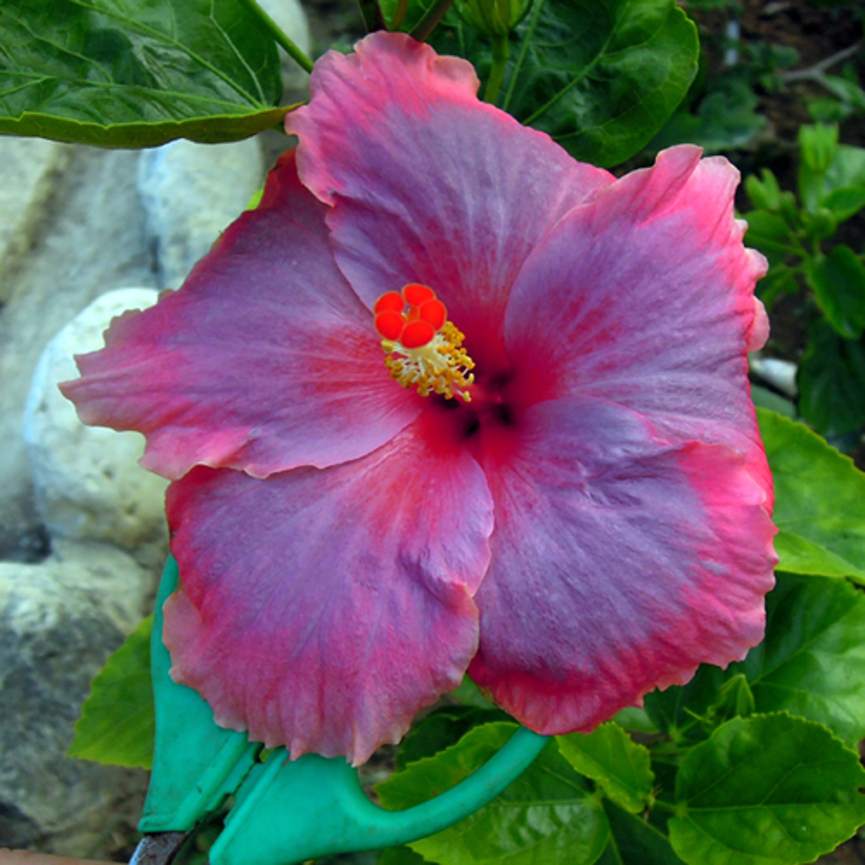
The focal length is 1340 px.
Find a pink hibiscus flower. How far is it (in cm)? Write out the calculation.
Location: (469, 474)
Edges: (329, 755), (552, 142)
Apparent size = √((552 − 329)² + (755 − 142)²) = 652 px
Physical size ≈ 12.6 cm
Distance from the camera = focal length × physical size / apparent size = 1340 × 12.6 / 652 = 25.9 cm
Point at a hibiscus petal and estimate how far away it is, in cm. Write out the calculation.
Location: (249, 355)
Edges: (87, 421), (364, 307)
Apparent size = √((364 − 87)² + (421 − 307)²) = 300 px
Physical size ≈ 6.0 cm
Distance from the camera = focal length × physical size / apparent size = 1340 × 6.0 / 300 = 26.8 cm
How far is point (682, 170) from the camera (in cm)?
25.9
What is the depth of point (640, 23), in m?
0.313
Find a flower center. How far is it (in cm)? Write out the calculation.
Location: (422, 343)
Edges: (390, 291), (467, 402)
Apparent size = √((467 − 390)² + (402 − 291)²) = 135 px
Physical size ≈ 2.6 cm
Distance from the camera = focal length × physical size / apparent size = 1340 × 2.6 / 135 = 25.8 cm
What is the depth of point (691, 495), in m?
0.246
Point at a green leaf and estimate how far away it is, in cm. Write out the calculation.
Location: (120, 708)
Edges: (106, 762), (149, 616)
Apparent size = √((149 − 106)² + (762 − 616)²) = 152 px
Physical size ≈ 4.0 cm
Distance from the camera = focal length × physical size / apparent size = 1340 × 4.0 / 152 = 35.3 cm
